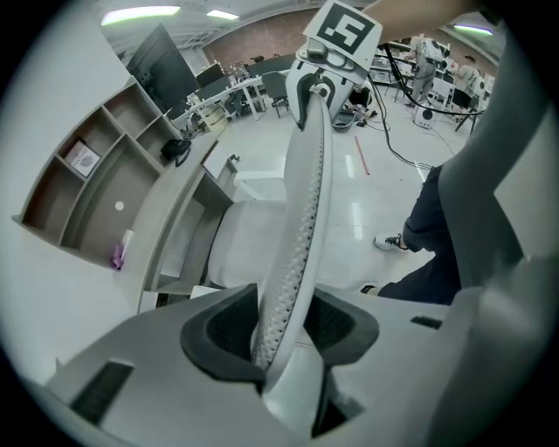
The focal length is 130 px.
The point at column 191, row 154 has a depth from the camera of 633 millimeters.
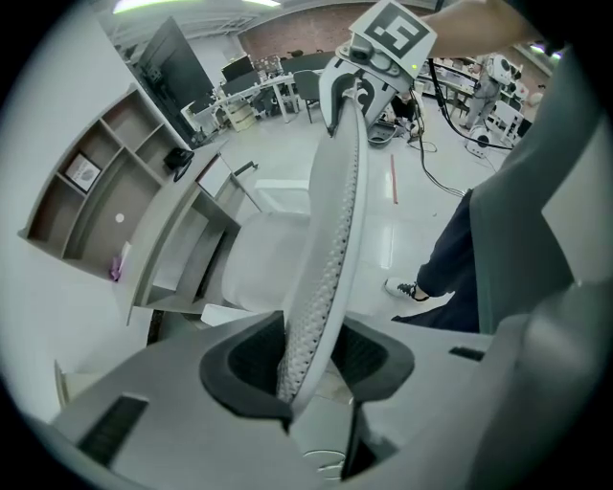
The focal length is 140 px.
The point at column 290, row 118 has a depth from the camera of 2272 millimeters.
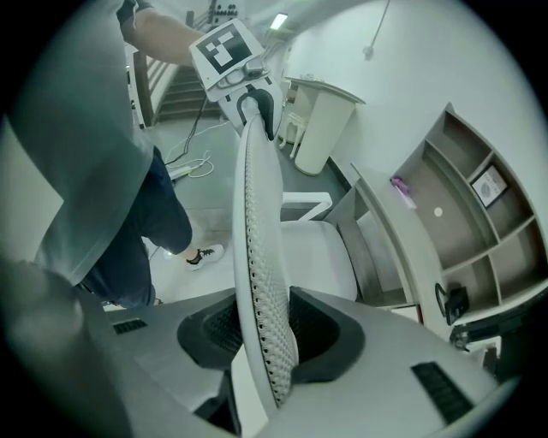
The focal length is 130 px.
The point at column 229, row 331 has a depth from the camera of 66 millimeters.
